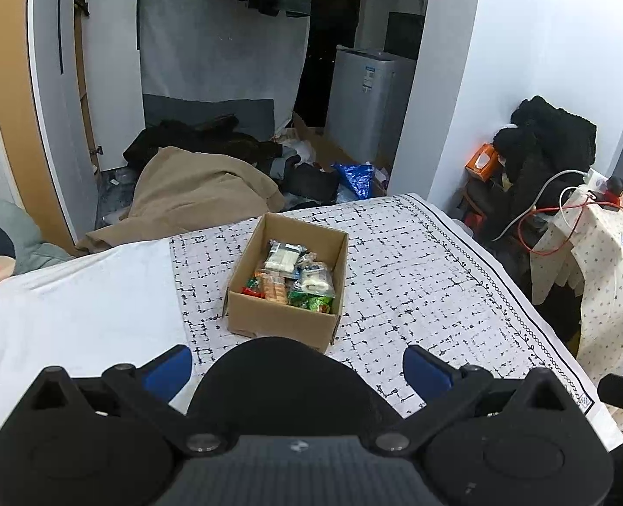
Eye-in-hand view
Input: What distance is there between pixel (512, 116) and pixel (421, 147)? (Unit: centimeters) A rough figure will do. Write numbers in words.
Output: Fifty centimetres.
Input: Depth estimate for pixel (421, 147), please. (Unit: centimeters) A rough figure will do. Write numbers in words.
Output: One hundred nineteen centimetres.
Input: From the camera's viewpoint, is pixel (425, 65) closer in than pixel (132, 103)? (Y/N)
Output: Y.
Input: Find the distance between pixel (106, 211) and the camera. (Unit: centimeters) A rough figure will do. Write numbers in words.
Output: One hundred forty-four centimetres.
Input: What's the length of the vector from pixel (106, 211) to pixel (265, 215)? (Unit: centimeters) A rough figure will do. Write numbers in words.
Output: One hundred thirty-two centimetres.
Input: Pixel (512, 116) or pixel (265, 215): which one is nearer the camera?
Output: Pixel (265, 215).
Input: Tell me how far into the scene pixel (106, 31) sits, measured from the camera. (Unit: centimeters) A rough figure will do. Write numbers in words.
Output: One hundred fifteen centimetres.
